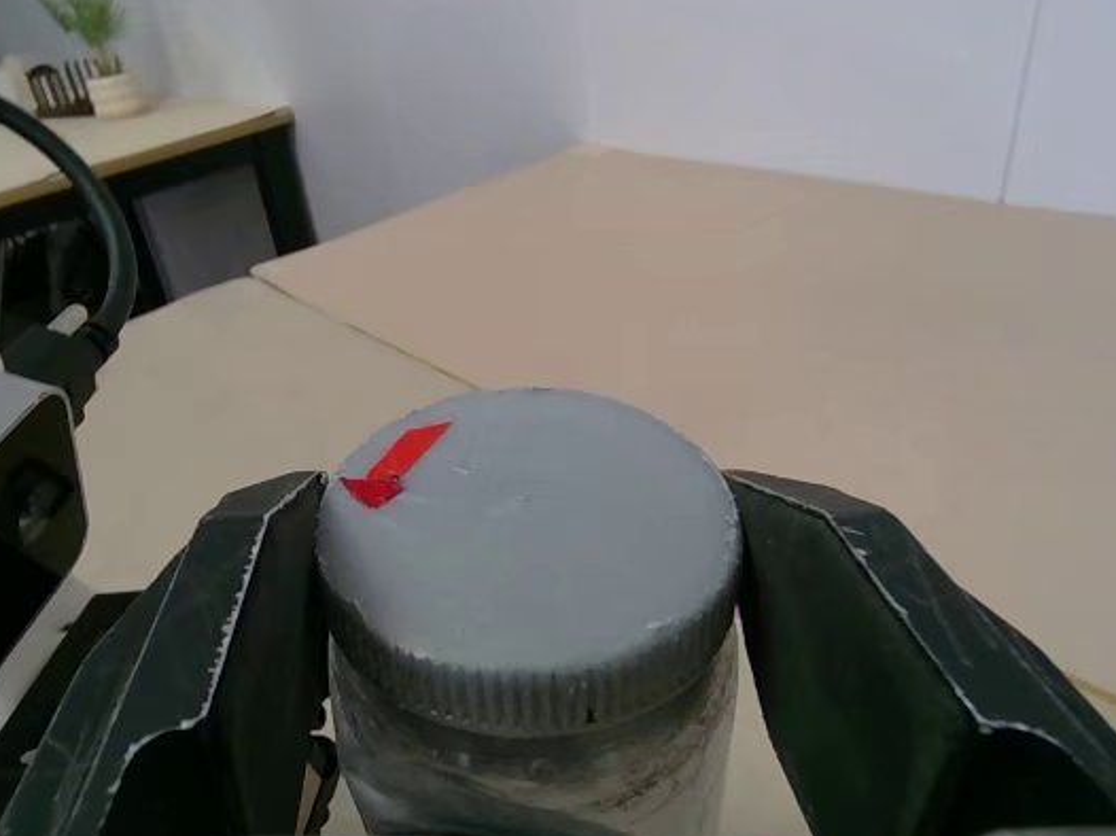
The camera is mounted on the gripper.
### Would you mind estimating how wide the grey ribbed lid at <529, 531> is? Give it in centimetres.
Approximately 4.3 cm.

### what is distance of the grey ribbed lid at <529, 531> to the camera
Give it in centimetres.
It's 8.8 cm away.

